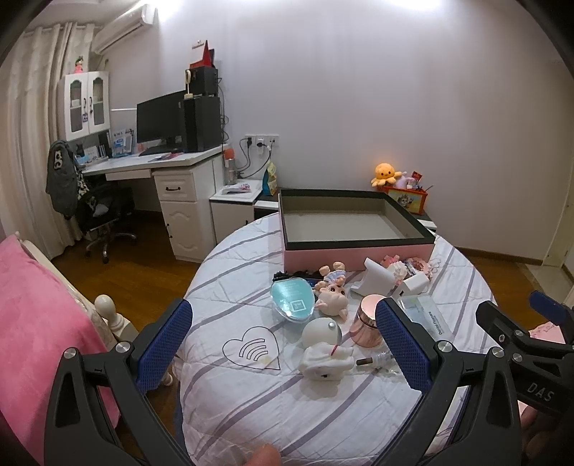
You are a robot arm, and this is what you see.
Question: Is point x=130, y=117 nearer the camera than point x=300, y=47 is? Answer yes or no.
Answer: No.

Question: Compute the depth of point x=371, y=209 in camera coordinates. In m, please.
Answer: The depth is 0.544 m.

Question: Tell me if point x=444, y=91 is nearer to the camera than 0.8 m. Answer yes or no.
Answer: No.

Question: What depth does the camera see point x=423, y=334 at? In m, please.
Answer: 0.071 m.

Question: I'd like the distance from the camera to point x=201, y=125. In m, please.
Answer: 1.191 m, roughly.

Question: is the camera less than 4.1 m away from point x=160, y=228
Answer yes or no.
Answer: Yes.

